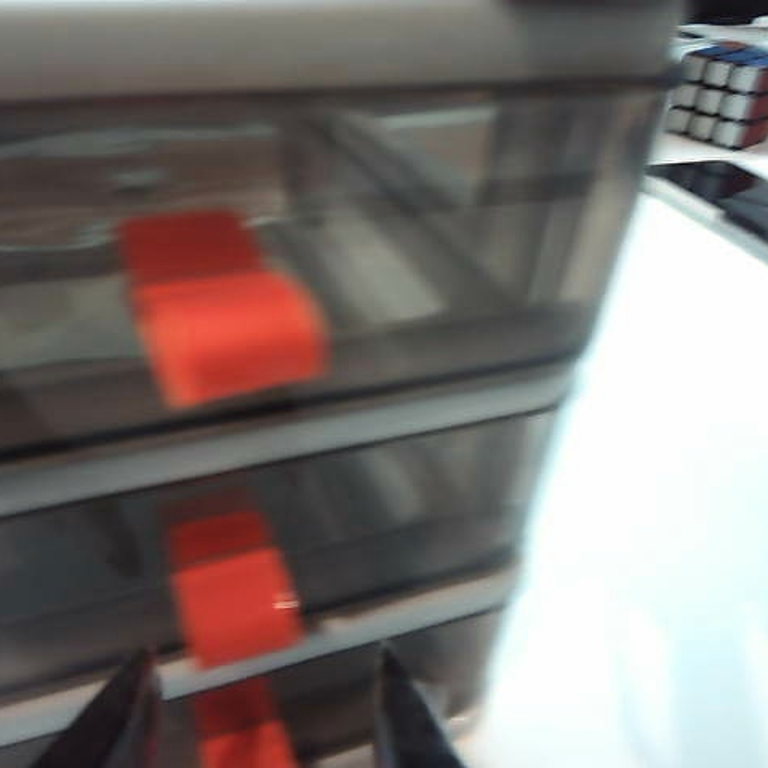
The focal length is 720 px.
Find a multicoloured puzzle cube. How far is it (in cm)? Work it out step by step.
Position in the image: (728, 90)
Endpoints: (718, 145), (746, 43)
Size in pixels = √((746 − 718)² + (145 − 43)²) = 106 px
Real size ≈ 7.4 cm
Depth = focal length × real size / size in pixels = 720 × 7.4 / 106 = 50.3 cm
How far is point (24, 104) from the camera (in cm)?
6.9
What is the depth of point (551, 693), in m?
0.182
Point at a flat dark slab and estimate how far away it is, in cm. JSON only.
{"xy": [756, 202], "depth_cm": 44.0}
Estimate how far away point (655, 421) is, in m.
0.273
